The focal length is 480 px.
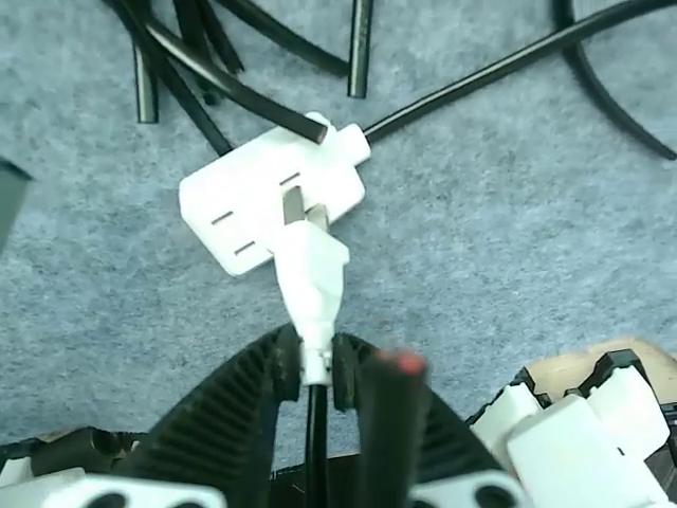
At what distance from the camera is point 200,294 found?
0.503 ft

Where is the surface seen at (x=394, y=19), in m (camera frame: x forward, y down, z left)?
(0.116, -0.057, -0.011)

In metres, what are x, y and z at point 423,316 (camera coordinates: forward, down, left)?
(0.180, 0.024, -0.028)

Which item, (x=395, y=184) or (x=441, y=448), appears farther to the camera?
(x=395, y=184)

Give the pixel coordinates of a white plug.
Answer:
(310, 277)

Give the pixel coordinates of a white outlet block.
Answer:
(235,206)

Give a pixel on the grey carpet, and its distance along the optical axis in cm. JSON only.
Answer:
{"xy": [508, 233], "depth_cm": 16.4}

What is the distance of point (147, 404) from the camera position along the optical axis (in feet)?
0.583

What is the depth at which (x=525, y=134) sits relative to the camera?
0.468 feet

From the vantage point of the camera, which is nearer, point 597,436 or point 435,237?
point 435,237

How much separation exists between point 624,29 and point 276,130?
0.322 ft

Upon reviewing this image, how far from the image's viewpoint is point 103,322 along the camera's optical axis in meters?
0.152

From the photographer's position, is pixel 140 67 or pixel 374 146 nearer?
pixel 140 67

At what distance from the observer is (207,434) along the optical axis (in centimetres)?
8.9

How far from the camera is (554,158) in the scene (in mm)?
150

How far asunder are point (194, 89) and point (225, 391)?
7.2 cm

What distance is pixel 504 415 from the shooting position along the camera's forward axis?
21.3cm

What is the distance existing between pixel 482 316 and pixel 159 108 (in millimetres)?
135

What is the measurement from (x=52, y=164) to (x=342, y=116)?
0.244ft

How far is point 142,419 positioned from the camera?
18.2 cm
